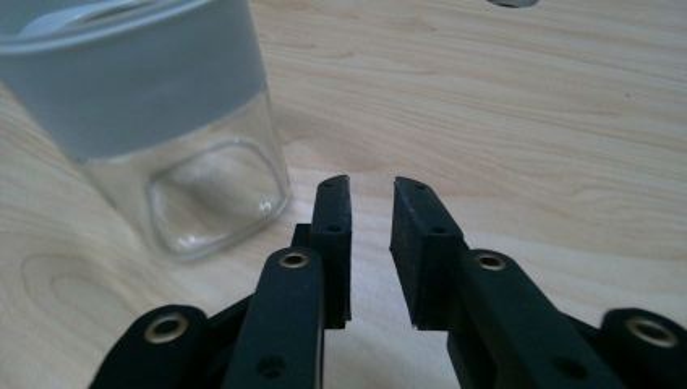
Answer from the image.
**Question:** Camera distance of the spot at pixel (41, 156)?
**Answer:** Approximately 206 millimeters

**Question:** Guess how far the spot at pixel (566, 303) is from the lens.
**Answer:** Approximately 144 millimeters

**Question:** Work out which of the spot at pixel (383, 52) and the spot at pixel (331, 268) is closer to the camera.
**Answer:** The spot at pixel (331, 268)

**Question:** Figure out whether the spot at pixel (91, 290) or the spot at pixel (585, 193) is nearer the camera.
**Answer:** The spot at pixel (91, 290)

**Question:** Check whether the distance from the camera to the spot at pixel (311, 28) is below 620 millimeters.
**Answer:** Yes

